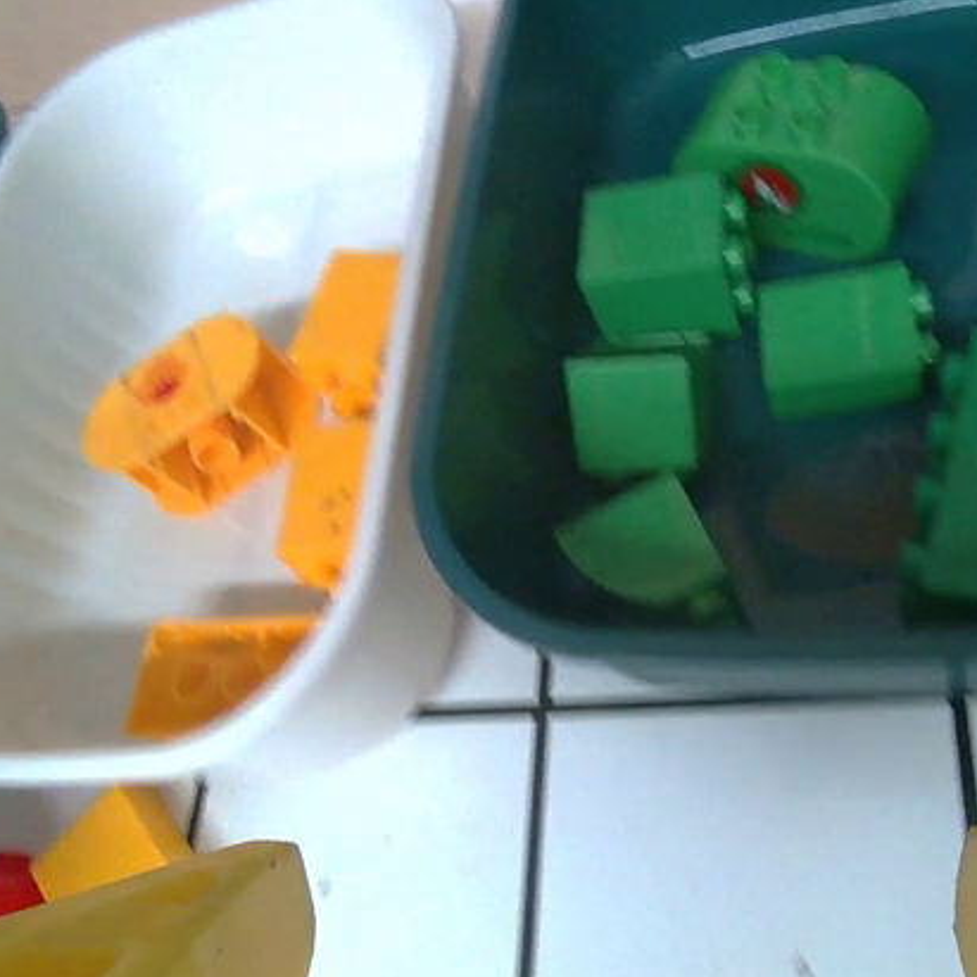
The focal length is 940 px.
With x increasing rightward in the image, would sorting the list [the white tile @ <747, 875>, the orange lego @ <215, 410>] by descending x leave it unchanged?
yes
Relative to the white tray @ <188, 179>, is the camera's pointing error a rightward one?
yes
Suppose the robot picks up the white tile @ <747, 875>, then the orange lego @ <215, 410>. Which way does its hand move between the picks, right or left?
left
